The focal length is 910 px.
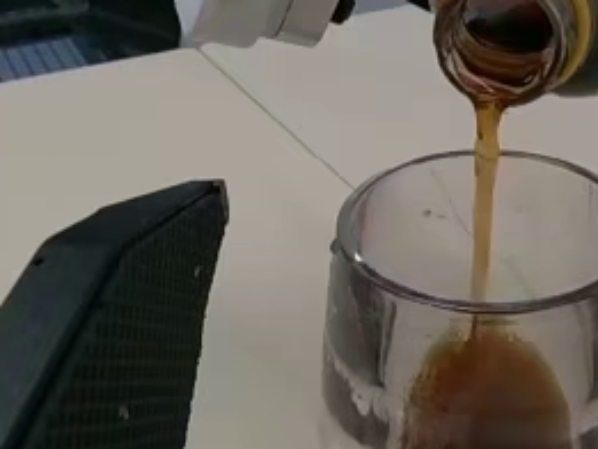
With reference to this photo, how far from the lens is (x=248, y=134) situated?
61.5cm

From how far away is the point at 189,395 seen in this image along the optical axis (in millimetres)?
95

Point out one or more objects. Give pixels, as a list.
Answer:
- dark brown drink [482,186]

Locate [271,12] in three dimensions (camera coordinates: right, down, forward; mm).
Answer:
(-6, -44, 187)

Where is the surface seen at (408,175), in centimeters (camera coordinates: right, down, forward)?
(2.5, -1.2, 20.9)

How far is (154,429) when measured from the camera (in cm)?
8.5

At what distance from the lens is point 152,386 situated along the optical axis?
0.09m

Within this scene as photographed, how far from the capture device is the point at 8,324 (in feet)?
0.24

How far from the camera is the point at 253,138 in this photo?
611mm

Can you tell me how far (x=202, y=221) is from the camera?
0.10 metres

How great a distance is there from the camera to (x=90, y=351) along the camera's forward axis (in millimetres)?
72
